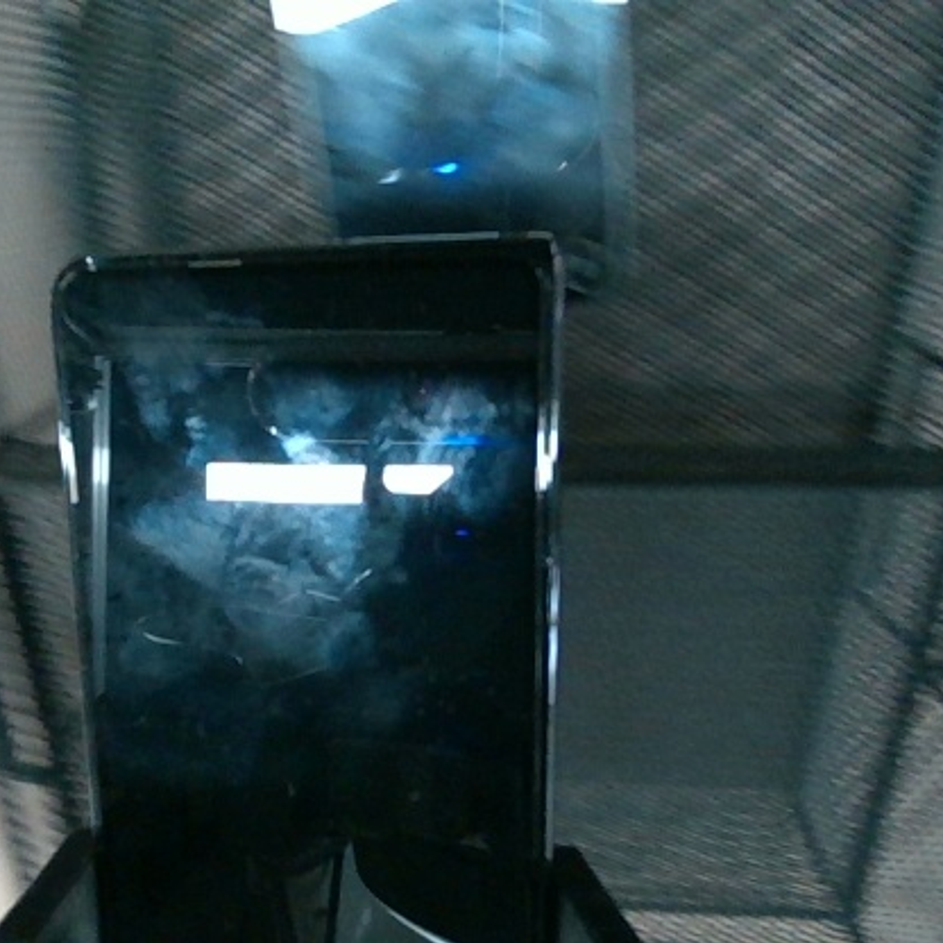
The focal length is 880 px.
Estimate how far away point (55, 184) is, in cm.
21.7
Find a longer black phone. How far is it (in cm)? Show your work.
Pixel: (309, 436)
Edges: (90, 667), (552, 660)
Apparent span = √((552 - 90)² + (667 - 660)²) = 462 px
Real span ≈ 6.8 cm
Distance from the camera = focal length × real span / apparent span = 880 × 6.8 / 462 = 13.0 cm
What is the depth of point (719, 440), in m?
0.304
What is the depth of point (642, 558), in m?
0.323
